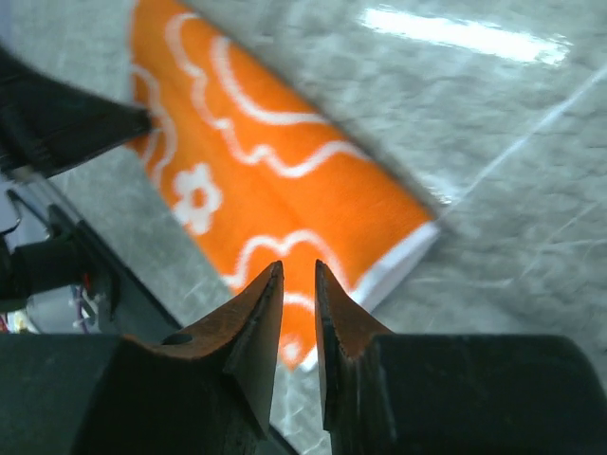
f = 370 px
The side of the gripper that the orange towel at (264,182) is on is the left.
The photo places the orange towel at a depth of 8.2 in.
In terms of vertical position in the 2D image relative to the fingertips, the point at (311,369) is further down.
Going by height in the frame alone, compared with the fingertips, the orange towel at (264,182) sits higher.
